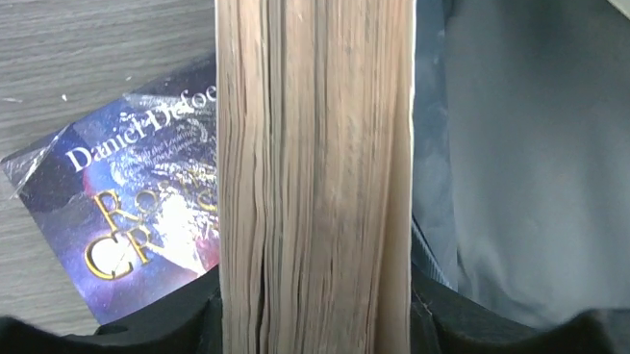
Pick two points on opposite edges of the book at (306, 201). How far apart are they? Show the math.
Physical size ≈ 3.8 cm
Edge pixels: (218, 201), (410, 201)
Size in pixels = 410 - 218 = 192 px
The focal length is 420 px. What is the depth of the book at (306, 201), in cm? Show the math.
Distance from the camera = focal length · physical size / size in pixels = 420 · 3.8 / 192 = 8.3 cm
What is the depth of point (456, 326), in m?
0.074
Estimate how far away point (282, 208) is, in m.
0.081
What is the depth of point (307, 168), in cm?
8.0
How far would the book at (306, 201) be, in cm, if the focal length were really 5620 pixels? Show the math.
Distance from the camera = focal length · physical size / size in pixels = 5620 · 3.8 / 192 = 111.2 cm
